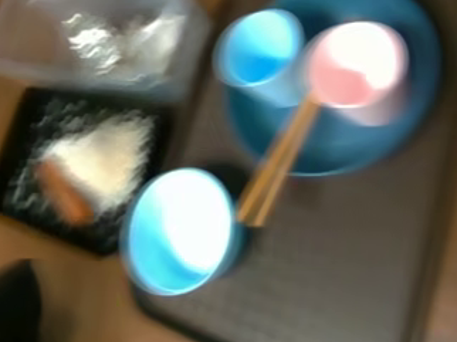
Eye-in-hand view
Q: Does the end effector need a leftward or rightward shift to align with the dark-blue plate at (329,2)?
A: From what I can see, right.
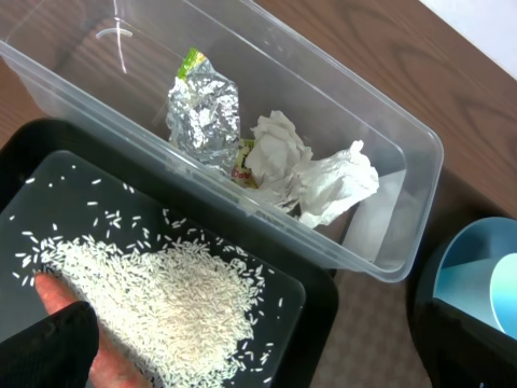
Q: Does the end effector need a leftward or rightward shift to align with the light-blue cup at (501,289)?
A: From what I can see, right.
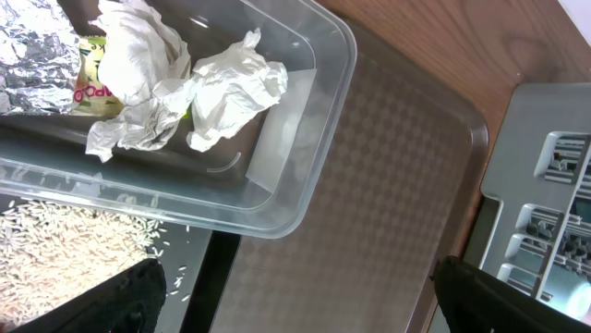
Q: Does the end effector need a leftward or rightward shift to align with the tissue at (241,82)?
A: From what I can see, left.
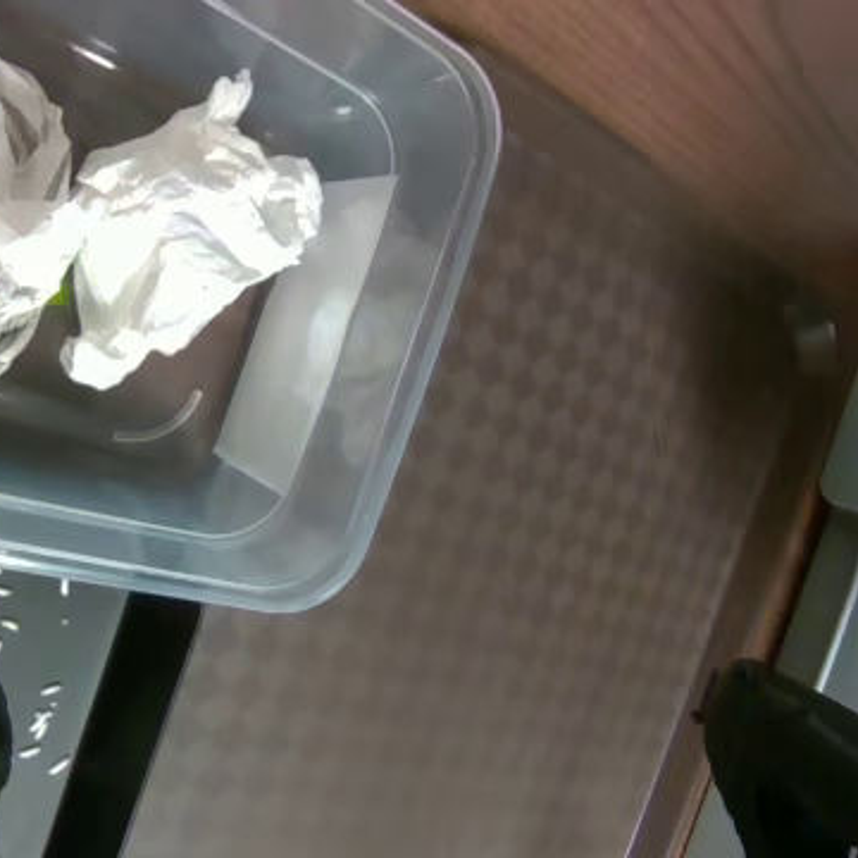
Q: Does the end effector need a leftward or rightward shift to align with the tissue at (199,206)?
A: From what I can see, left.
